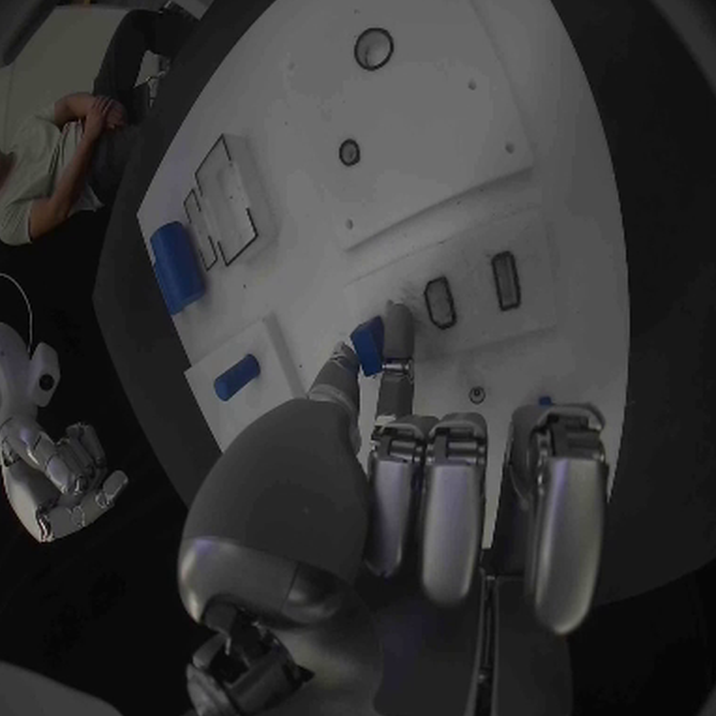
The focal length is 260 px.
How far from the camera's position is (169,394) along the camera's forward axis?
0.315 m

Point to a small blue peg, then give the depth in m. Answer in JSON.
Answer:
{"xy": [368, 342], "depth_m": 0.128}

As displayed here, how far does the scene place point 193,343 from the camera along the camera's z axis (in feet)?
0.790

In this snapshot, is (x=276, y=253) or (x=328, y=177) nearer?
(x=328, y=177)

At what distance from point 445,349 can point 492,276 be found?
0.042 meters

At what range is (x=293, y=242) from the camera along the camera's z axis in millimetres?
165

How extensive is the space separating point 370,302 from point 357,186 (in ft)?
0.178

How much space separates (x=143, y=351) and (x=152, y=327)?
0.070m

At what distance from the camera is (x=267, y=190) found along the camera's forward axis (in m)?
0.159

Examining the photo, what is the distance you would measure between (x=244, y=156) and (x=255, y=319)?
10.1 cm

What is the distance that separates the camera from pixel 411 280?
0.137 metres

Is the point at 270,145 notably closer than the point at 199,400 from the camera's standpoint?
Yes

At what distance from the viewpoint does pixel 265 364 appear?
0.629ft

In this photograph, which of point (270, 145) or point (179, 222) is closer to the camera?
point (270, 145)

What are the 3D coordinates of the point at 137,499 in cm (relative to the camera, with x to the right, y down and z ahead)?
(-83.9, 40.9, 68.4)

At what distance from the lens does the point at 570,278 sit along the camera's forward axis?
10.9 cm

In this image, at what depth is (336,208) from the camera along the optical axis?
0.459 ft

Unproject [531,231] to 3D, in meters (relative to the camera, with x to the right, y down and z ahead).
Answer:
(0.086, -0.052, 0.106)
